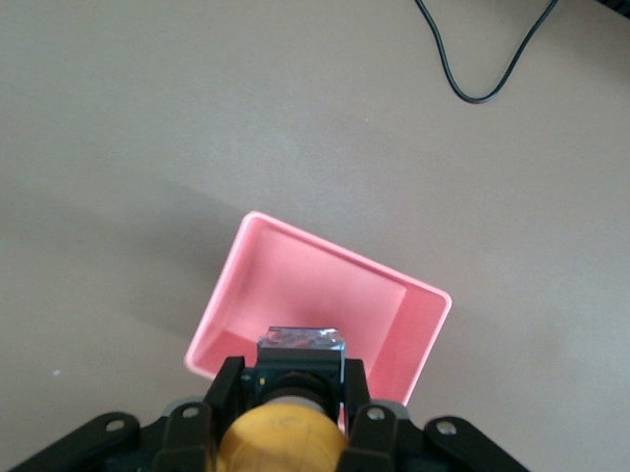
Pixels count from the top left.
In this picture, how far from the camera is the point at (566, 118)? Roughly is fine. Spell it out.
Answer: Thirty-three centimetres
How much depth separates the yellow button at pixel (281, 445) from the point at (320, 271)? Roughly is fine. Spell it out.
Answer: Twenty-one centimetres
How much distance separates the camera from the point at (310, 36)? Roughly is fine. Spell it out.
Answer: Thirty-one centimetres
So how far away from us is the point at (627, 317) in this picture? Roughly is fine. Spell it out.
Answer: Thirty-four centimetres
